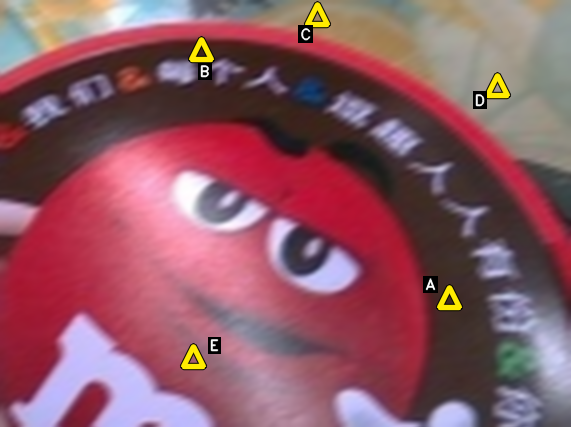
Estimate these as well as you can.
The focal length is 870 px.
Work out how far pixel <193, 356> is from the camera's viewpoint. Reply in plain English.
The estimated depth of pixel <193, 356> from the camera is 7.2 cm.

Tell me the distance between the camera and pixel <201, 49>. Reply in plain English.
The distance from the camera to pixel <201, 49> comes out to 8.6 cm.

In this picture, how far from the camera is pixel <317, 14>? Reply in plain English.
The distance between the lens and pixel <317, 14> is 19.2 cm.

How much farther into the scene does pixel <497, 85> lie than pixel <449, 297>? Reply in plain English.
The distance from the camera to pixel <497, 85> exceeds that to pixel <449, 297> by 5.9 cm.

